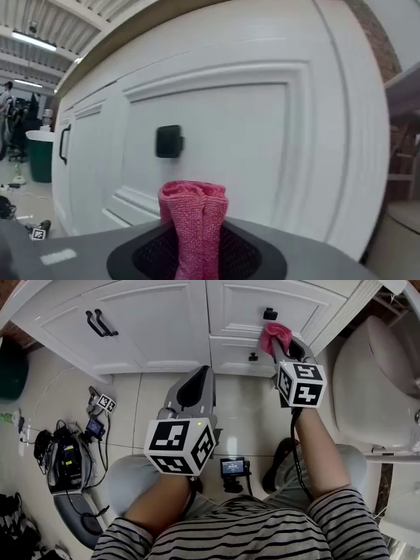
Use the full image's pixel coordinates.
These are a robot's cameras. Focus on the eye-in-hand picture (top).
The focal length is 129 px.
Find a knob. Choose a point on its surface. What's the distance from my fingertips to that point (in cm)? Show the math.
Where the fingertips would meet: at (193, 215), depth ~ 10.7 cm
Knob: at (168, 140), depth ~ 12.1 cm
Forward = object depth - fingertip depth = 12.1 - 10.7 = 1.4 cm
Right of the fingertips ~ -2.5 cm
Down from the fingertips ~ -6.7 cm
Distance = sqrt(forward**2 + right**2 + down**2) = sqrt(1.4**2 + (-2.5)**2 + (-6.7)**2) = 7.3 cm
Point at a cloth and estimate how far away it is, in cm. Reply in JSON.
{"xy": [192, 233], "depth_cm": 8.0}
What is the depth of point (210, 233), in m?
0.084
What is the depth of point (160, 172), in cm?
14.7
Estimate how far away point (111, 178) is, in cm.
18.6
